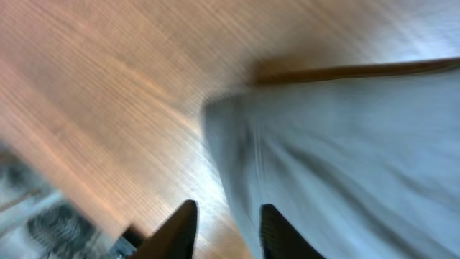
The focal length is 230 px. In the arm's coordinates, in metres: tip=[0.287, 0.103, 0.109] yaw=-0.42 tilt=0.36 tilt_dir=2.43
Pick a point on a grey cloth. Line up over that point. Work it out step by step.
Grey cloth: at (336, 150)
Where the gripper would land: (275, 125)
Error right in the picture ≈ 0.049 m
Error up in the picture ≈ -0.014 m
Picture right, in the arm's axes = (cos(yaw), sin(yaw)) = (cos(-0.42), sin(-0.42)) = (0.913, -0.408)
Picture up, in the arm's axes = (-sin(yaw), cos(yaw)) = (0.408, 0.913)
Move = error right × picture right + error up × picture up = 0.049 × (0.913, -0.408) + (-0.014) × (0.408, 0.913) = (0.039, -0.033) m
New position = tip + move = (0.287, 0.103) + (0.039, -0.033) = (0.326, 0.070) m
Length of the move = √(0.039² + (-0.033)²) = 0.051 m
Lined up to begin with (within 0.02 m)? 0.051 ≥ 0.02, so no
